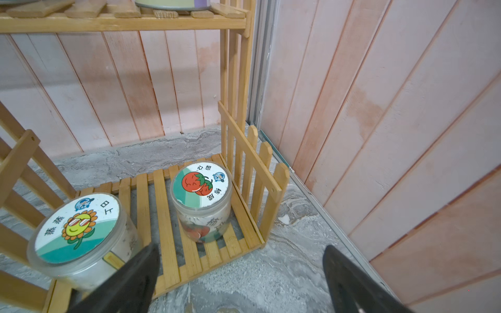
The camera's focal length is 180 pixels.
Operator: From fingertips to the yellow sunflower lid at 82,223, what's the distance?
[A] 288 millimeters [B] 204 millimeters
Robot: [B] 204 millimeters
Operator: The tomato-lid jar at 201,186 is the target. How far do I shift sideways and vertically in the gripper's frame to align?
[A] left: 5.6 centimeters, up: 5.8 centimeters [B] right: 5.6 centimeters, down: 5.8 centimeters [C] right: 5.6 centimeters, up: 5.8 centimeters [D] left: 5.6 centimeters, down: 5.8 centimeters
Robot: [D] left: 5.6 centimeters, down: 5.8 centimeters
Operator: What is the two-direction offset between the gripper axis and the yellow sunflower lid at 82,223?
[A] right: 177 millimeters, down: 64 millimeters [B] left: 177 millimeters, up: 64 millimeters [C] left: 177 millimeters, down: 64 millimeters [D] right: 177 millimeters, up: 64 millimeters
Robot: [C] left: 177 millimeters, down: 64 millimeters
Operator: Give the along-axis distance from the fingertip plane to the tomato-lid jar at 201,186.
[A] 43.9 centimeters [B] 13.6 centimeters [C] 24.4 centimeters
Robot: [B] 13.6 centimeters
